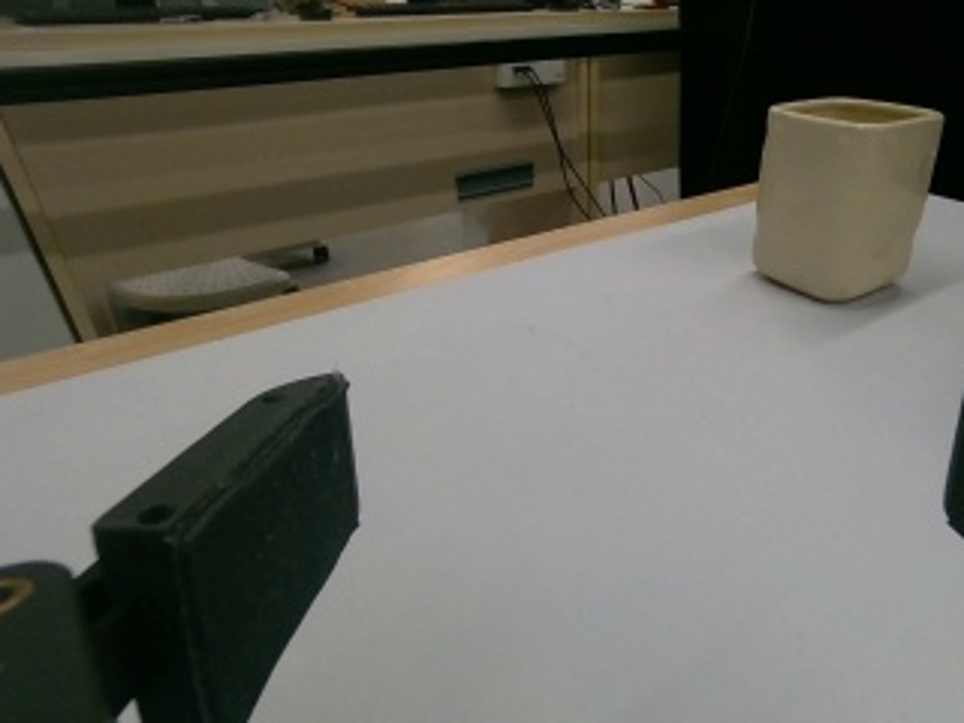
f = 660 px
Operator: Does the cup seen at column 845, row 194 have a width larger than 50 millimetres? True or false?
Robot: True.
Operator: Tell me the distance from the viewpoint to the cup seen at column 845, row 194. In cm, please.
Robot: Roughly 36.6 centimetres.
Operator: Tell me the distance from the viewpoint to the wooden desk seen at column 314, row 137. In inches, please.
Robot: I'd say 51.5 inches.
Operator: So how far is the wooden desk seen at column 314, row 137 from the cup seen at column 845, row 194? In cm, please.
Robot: It comes to 121.6 centimetres.
